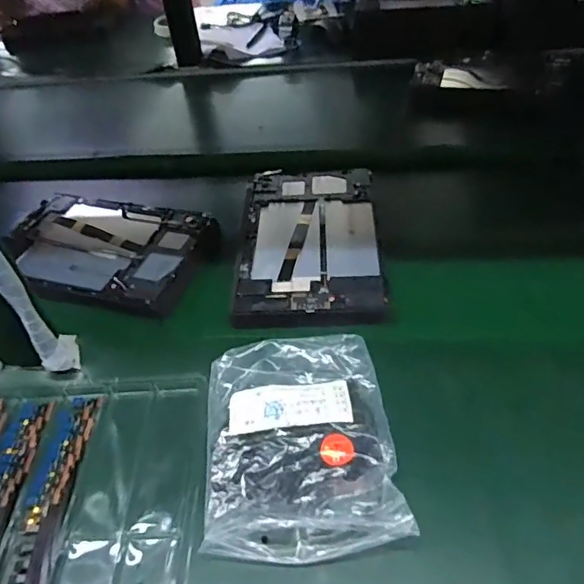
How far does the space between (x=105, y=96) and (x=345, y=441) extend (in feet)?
3.970

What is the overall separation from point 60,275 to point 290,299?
0.258 m

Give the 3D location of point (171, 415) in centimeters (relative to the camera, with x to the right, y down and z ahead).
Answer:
(-10.5, 10.7, 43.3)

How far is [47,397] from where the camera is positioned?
451 millimetres

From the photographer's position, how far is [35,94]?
1.241 meters

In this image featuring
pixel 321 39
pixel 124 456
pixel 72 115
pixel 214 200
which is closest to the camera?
pixel 124 456

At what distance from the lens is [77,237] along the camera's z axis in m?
0.594

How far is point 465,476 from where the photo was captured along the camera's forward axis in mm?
390

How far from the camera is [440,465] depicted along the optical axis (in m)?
0.397

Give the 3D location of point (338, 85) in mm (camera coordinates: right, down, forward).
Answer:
(96, -430, 1038)

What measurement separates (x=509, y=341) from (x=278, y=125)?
768 millimetres

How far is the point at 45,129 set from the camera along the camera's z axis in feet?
4.189

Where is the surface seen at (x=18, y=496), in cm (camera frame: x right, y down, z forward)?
(-21.1, 15.8, 38.3)

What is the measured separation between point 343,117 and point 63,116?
0.730 meters

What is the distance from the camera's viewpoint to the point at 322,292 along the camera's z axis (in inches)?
19.17

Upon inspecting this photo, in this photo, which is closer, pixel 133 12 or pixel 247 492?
pixel 247 492

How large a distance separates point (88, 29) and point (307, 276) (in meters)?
1.118

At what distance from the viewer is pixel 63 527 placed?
36.4 centimetres

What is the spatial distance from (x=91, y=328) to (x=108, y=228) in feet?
0.513

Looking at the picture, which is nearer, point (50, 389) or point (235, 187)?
point (50, 389)

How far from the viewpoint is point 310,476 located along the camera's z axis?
37.2 cm

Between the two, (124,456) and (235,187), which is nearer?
(124,456)

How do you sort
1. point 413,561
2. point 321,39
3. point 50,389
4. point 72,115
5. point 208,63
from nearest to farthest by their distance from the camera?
point 413,561, point 50,389, point 208,63, point 321,39, point 72,115
